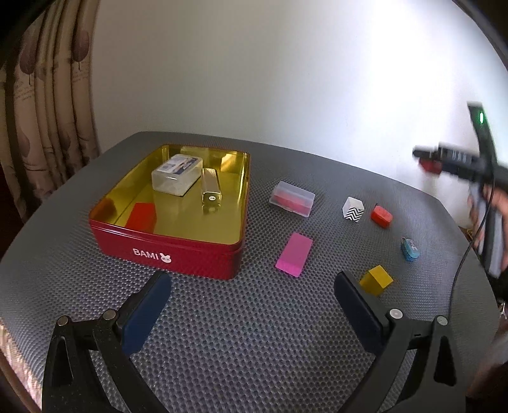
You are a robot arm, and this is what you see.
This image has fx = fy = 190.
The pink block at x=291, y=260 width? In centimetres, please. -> The pink block at x=291, y=260 has a width of 3.0 cm.
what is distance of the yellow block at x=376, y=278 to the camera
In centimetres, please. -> The depth of the yellow block at x=376, y=278 is 18.9 cm.
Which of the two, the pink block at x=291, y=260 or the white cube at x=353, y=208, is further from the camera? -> In this photo, of the pink block at x=291, y=260 and the white cube at x=353, y=208, the more distant one is the white cube.
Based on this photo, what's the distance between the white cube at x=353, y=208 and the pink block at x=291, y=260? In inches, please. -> The pink block at x=291, y=260 lies at a distance from the white cube at x=353, y=208 of about 6.7 in.
